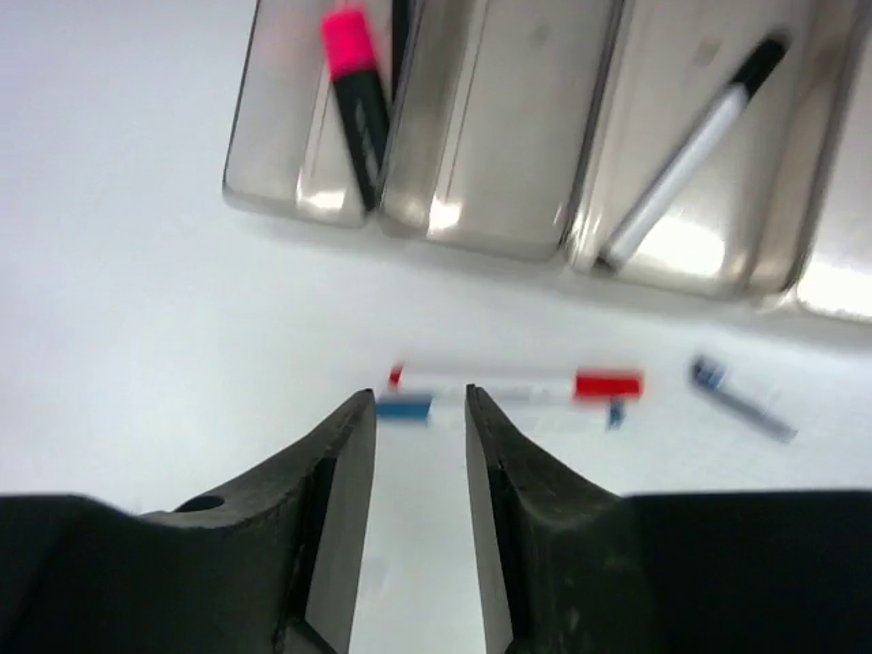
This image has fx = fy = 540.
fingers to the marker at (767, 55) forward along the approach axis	152 mm
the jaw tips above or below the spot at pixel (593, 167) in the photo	Below
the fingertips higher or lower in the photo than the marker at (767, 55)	Lower
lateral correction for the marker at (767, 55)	Right
